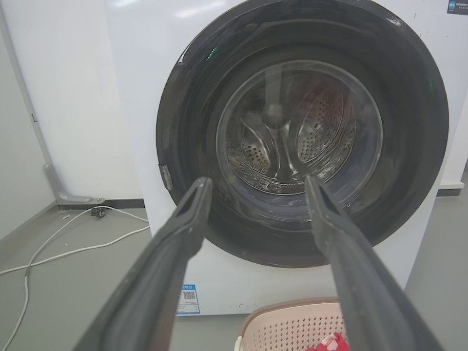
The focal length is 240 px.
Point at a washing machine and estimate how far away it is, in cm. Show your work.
Location: (283, 90)
Endpoints: (134, 157), (446, 157)
Apparent size = 446 - 134 = 312 px
Real size ~ 55.0 cm
Distance = focal length * real size / apparent size = 240 * 55.0 / 312 = 42.3 cm
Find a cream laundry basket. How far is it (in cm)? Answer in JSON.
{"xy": [287, 325], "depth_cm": 52.8}
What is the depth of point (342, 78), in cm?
40.0
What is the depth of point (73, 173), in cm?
106.8
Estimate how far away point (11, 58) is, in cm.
84.6
